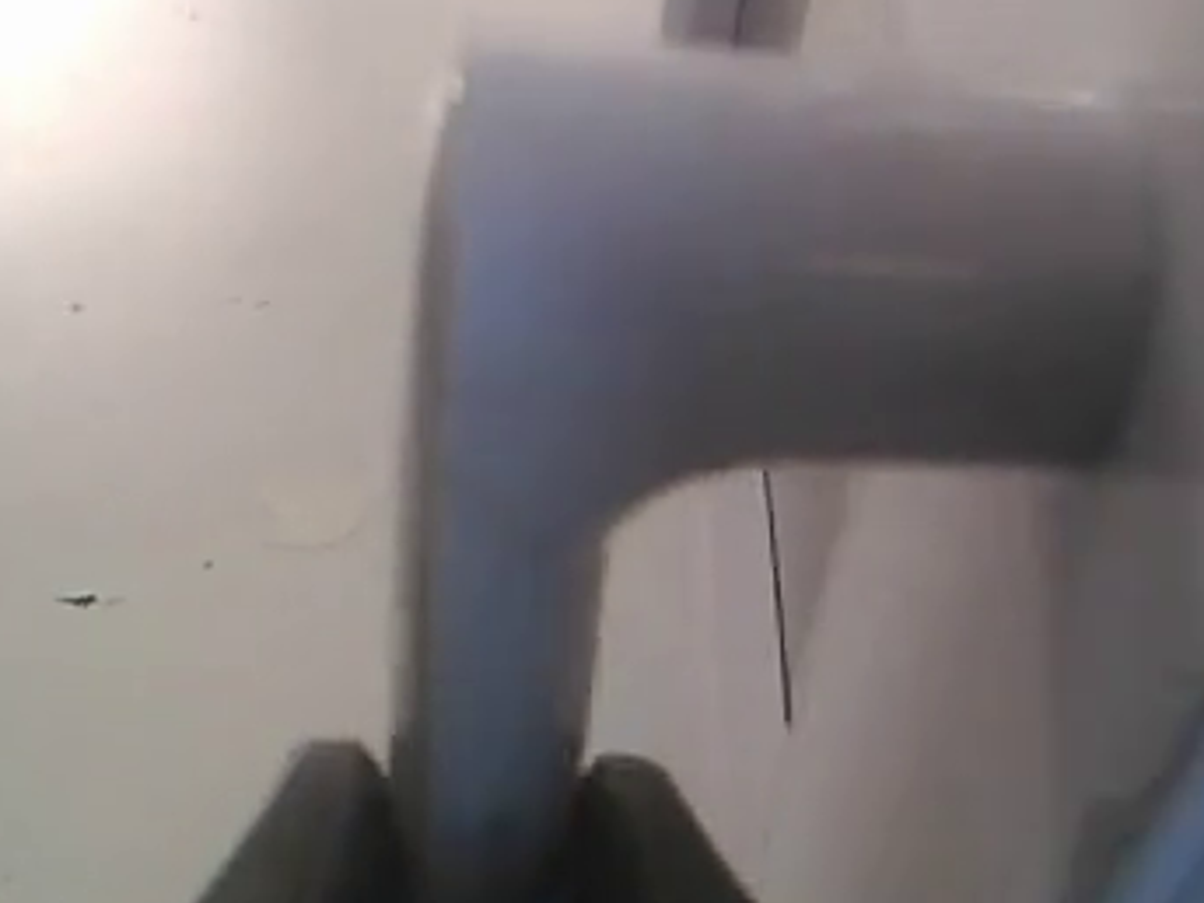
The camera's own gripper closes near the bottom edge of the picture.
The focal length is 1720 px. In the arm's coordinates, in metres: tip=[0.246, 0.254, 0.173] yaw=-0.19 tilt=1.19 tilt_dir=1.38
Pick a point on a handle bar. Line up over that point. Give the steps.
Handle bar: pixel (498, 673)
Spot straight below the gripper: (466, 882)
Gap right in the image ~ 0.001 m
Gap up in the image ~ 0.000 m
Image right, in the arm's axes = (cos(yaw), sin(yaw)) = (cos(-0.19), sin(-0.19)) = (0.982, -0.189)
Image up, in the arm's axes = (-sin(yaw), cos(yaw)) = (0.189, 0.982)
Move = gap right * image right + gap up * image up = 0.001 * (0.982, -0.189) + 0.000 * (0.189, 0.982) = (0.001, 0.000) m
New position = tip + move = (0.246, 0.254) + (0.001, 0.000) = (0.247, 0.254) m
Length of the move = sqrt(0.001**2 + 0.000**2) = 0.001 m
Lined up to begin with (within 0.02 m)? 0.001 < 0.02, so yes
